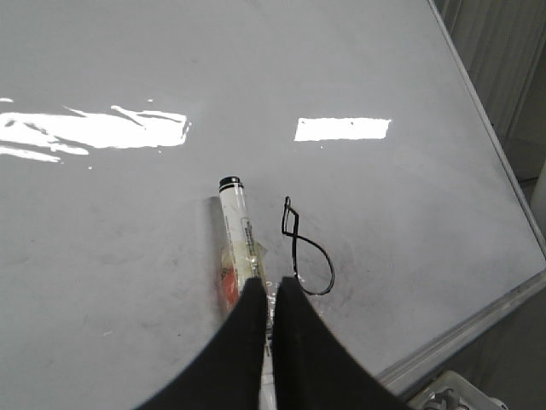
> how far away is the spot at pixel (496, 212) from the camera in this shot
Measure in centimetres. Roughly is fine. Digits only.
55
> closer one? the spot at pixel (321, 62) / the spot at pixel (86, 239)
spot at pixel (86, 239)
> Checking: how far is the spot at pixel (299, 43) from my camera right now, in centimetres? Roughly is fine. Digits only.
40
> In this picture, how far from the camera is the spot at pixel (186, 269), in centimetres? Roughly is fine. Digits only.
24
